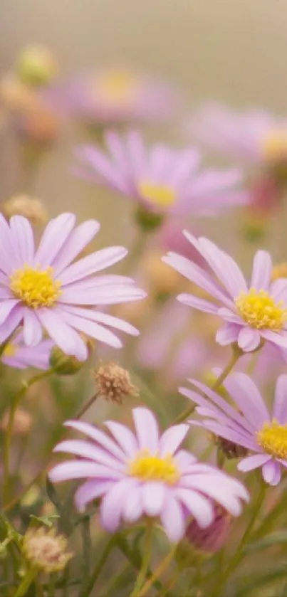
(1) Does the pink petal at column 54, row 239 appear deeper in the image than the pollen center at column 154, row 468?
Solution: Yes.
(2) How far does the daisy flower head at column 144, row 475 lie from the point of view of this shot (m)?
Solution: 0.160 metres.
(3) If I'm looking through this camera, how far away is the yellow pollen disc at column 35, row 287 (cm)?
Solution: 17.5 centimetres.
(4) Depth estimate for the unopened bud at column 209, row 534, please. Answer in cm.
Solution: 16.9 centimetres.
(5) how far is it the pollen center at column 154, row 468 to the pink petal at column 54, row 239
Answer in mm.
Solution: 46 millimetres.
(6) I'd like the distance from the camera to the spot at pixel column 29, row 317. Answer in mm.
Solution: 171 millimetres.
